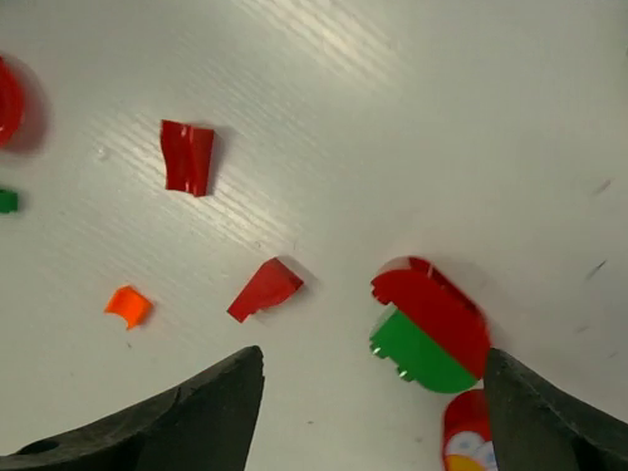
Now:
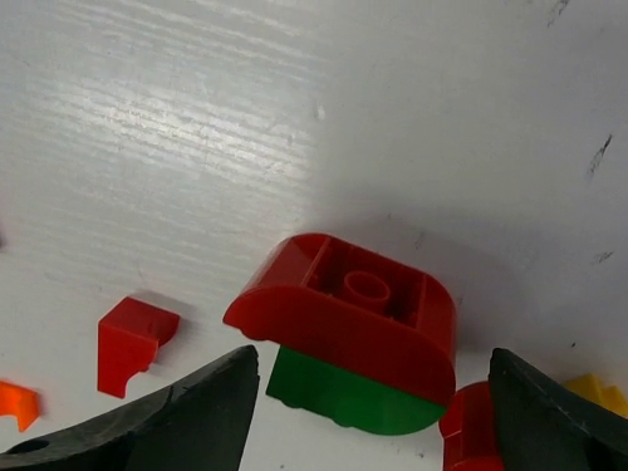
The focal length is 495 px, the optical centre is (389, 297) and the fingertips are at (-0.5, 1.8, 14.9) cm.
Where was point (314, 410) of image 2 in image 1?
[395, 360]
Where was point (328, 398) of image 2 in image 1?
[407, 355]
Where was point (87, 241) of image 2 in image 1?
[271, 214]
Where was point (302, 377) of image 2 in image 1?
[399, 335]
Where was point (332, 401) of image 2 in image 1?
[409, 357]
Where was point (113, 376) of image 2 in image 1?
[246, 304]
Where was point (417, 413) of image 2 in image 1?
[459, 379]
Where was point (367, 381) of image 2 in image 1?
[438, 349]
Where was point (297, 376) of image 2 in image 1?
[396, 333]
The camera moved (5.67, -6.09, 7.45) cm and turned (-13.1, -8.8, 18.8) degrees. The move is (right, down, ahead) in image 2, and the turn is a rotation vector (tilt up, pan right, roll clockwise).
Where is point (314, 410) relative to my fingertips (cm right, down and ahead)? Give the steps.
Match in image 1: (395, 360)
Lens distortion: small
Without the rotation = (395, 360) rotated by (13.1, 8.8, -18.8) degrees = (472, 230)
Disparity in y = 230 − 410 = -180 px
Pixels from centre = 230 − 297 = -67 px
Depth = (focal length × move down − pixels from centre × move ahead) / disparity = (495 × (-6.09) − (-67) × 7.45) / (-180) = (-3014.55 − (-499.15)) / (-180) = -2515.4 / (-180) = 14.0 cm
Right of the camera = (x − centre x) × depth / focal length = (314 − 389) × 14.0 / 495 = -2.1 cm
Down from the camera = (y − centre y) × depth / focal length = (410 − 297) × 14.0 / 495 = 3.2 cm
Offset = (right, down, depth) − fingertips = (-2.1, 3.2, 14.0) − (-0.5, 1.8, 14.9) = (-1.6, 1.4, -0.9) cm
Between the fingers? yes
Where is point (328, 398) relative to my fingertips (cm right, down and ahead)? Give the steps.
Match in image 1: (407, 355)
Lens distortion: small
Without the rotation = (407, 355) rotated by (13.1, 8.8, -18.8) degrees = (483, 221)
Disparity in y = 221 − 398 = -177 px
Pixels from centre = 221 − 297 = -76 px
Depth = (focal length × move down − pixels from centre × move ahead) / disparity = (495 × (-6.09) − (-76) × 7.45) / (-177) = (-3014.55 − (-566.2)) / (-177) = -2448.35 / (-177) = 13.8 cm
Right of the camera = (x − centre x) × depth / focal length = (328 − 389) × 13.8 / 495 = -1.7 cm
Down from the camera = (y − centre y) × depth / focal length = (398 − 297) × 13.8 / 495 = 2.8 cm
Offset = (right, down, depth) − fingertips = (-1.7, 2.8, 13.8) − (-0.5, 1.8, 14.9) = (-1.2, 1.0, -1.1) cm
Between the fingers? yes
